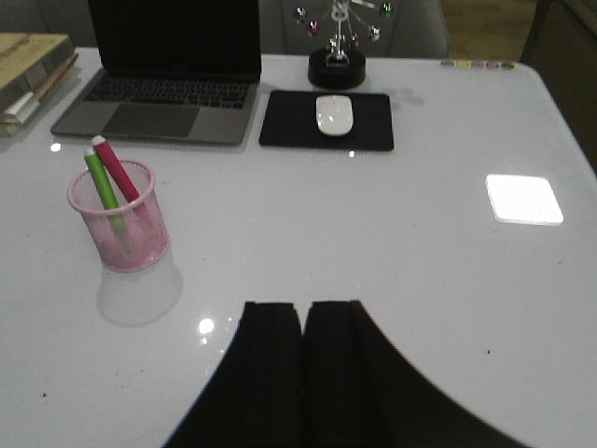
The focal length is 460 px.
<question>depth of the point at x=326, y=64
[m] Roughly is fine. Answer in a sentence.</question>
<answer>From where the picture was taken, the point at x=326, y=64 is about 0.82 meters away.</answer>
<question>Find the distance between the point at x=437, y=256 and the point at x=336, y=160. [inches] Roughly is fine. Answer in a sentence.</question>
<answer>The real-world distance between the point at x=437, y=256 and the point at x=336, y=160 is approximately 9 inches.</answer>
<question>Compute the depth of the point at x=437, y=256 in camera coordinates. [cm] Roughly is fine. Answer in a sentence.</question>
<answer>Seen from the camera, the point at x=437, y=256 lies at a depth of 55 centimeters.</answer>
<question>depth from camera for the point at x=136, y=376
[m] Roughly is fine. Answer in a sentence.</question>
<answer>From the viewpoint of this photo, the point at x=136, y=376 is 0.45 meters away.</answer>
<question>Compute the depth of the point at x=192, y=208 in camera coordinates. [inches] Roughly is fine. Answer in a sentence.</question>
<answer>The range from the camera to the point at x=192, y=208 is 24 inches.</answer>
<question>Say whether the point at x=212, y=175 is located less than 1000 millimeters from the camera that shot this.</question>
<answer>yes</answer>
